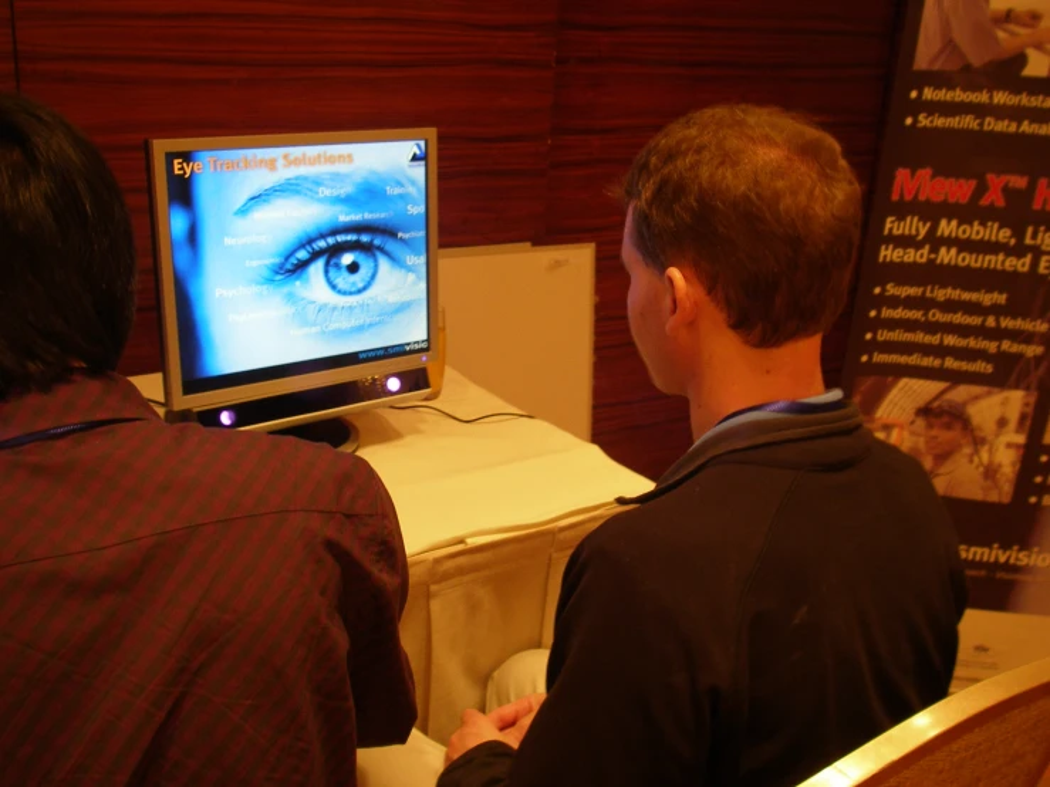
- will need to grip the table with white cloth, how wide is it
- Approximately 0.7 meters
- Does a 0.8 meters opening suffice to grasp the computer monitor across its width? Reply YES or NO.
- YES
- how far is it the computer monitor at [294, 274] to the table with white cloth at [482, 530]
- Approximately 0.4 meters
